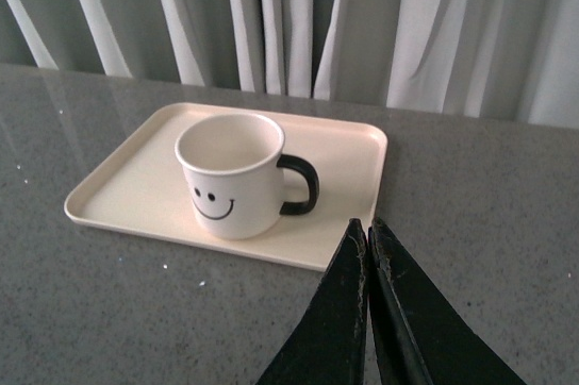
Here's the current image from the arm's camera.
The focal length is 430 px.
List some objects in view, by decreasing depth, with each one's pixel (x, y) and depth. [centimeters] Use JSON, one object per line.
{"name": "beige tray", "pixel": [139, 188], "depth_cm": 45.0}
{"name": "white smiley face mug", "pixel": [232, 164], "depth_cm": 42.9}

